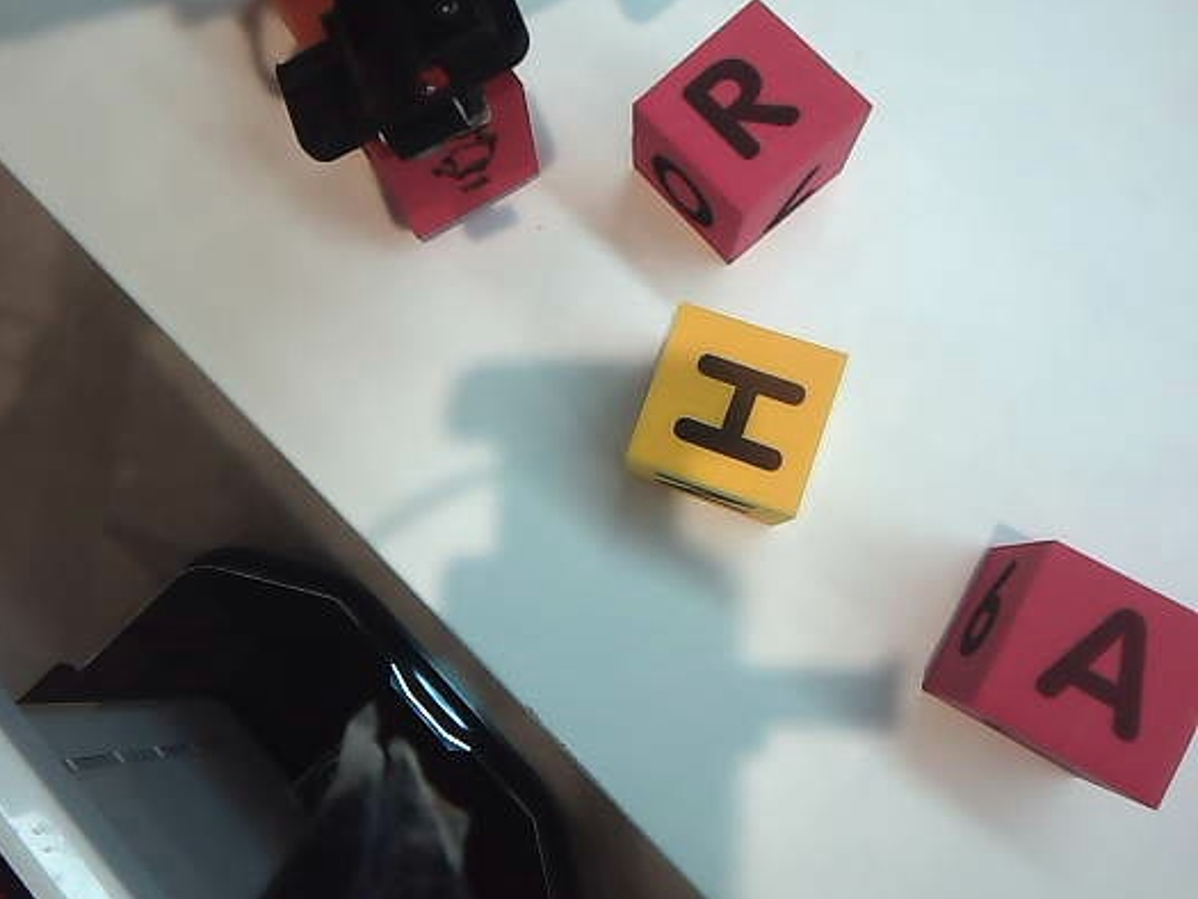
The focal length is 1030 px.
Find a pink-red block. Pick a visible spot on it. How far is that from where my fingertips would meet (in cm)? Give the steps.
Where the fingertips would meet: pixel (383, 779), depth ≈ 9.6 cm
Pink-red block: pixel (484, 163), depth ≈ 34.1 cm
Forward = object depth - fingertip depth = 34.1 - 9.6 = 24.5 cm
Right of the fingertips ≈ 1.0 cm
Down from the fingertips ≈ -10.7 cm
Total distance = sqrt(forward^2 + right^2 + down^2) = sqrt(24.5^2 + 1.0^2 + (-10.7)^2) = 26.8 cm
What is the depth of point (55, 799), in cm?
37.4
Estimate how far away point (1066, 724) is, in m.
0.271
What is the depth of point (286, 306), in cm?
37.8
